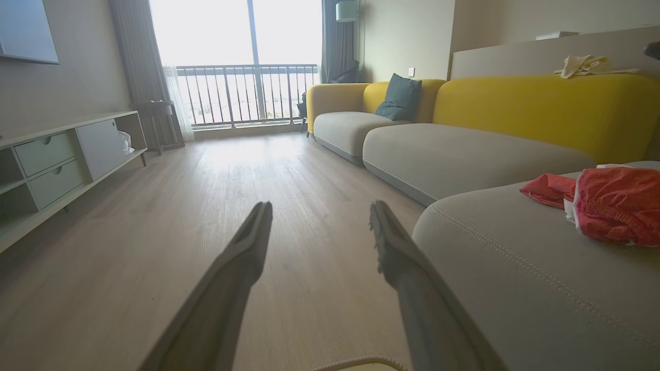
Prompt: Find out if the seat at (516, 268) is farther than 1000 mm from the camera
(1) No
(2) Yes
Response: 1

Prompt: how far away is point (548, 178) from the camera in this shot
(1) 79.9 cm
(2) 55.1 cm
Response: 2

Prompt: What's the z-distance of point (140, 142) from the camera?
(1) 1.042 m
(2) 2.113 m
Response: 2

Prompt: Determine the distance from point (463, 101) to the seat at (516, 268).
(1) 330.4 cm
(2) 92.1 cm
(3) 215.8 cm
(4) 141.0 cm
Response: 4

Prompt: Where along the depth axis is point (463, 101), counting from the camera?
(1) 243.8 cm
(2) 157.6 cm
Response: 2

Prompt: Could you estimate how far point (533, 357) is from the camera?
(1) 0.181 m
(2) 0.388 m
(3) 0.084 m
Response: 2

